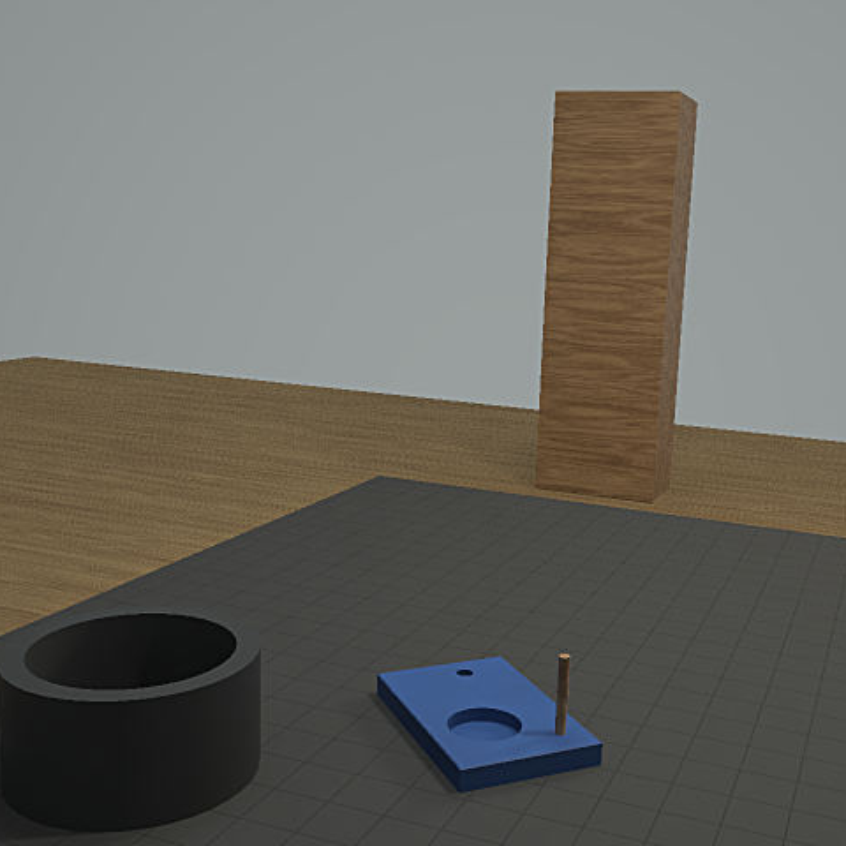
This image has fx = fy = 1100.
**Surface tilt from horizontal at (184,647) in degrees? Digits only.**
90

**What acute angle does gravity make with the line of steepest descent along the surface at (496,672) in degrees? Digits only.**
90

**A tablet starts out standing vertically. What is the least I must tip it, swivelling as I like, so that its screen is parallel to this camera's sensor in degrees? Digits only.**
10

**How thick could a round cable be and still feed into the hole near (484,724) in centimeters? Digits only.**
3.1

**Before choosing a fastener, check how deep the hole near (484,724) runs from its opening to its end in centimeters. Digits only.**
0.6

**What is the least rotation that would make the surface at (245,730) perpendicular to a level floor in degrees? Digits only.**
0

